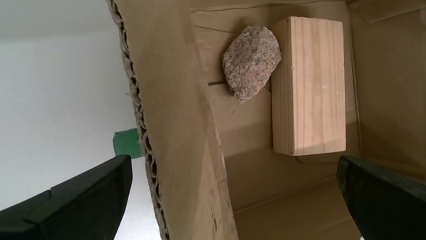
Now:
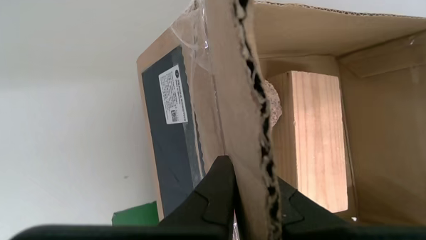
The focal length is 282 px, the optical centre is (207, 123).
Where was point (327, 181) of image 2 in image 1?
[324, 122]
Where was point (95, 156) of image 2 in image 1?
[111, 99]
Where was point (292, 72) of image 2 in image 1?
[291, 18]
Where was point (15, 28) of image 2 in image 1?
out of view
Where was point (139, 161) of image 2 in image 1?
hidden
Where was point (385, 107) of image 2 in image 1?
[392, 51]
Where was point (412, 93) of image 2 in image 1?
[420, 36]
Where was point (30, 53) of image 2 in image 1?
[50, 10]
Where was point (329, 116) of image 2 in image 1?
[329, 61]
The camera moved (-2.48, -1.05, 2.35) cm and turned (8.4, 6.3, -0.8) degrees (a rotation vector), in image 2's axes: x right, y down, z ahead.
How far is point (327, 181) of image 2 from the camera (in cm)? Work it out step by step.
Match in image 1: (324, 122)
Lens distortion: small
Without the rotation = (324, 122) rotated by (-8.4, -6.3, 0.8) degrees = (290, 164)
Disparity in x = 290 - 327 = -37 px
Pixels from centre = 290 - 207 = 83 px
Depth = (focal length · move right - pixels from centre · move ahead) / disparity = (282 · (-2.48) - 83 · 2.35) / (-37) = (-699.36 - 195.05) / (-37) = -894.41 / (-37) = 24.2 cm
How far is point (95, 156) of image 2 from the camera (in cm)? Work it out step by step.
Match in image 1: (111, 99)
Lens distortion: small
Without the rotation = (111, 99) rotated by (-8.4, -6.3, 0.8) degrees = (75, 139)
Disparity in x = 75 - 95 = -20 px
Pixels from centre = 75 - 207 = -132 px
Depth = (focal length · move right - pixels from centre · move ahead) / disparity = (282 · (-2.48) - (-132) · 2.35) / (-20) = (-699.36 - (-310.2)) / (-20) = -389.16 / (-20) = 19.5 cm
